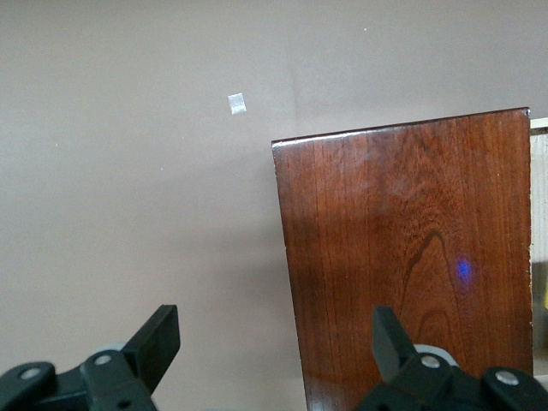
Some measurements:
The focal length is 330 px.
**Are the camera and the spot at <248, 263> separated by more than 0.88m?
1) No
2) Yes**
1)

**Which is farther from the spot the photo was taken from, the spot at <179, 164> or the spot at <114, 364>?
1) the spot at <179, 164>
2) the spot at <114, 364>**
1)

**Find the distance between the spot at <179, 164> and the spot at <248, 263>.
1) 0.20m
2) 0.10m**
1)

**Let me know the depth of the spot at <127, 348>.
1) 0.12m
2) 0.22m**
1)

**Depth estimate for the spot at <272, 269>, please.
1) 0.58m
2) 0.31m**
1)

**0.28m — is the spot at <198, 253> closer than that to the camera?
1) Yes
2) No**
2)

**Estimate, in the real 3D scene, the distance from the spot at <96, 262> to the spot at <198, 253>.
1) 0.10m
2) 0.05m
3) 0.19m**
3)

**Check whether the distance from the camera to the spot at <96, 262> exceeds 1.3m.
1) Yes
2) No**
2)

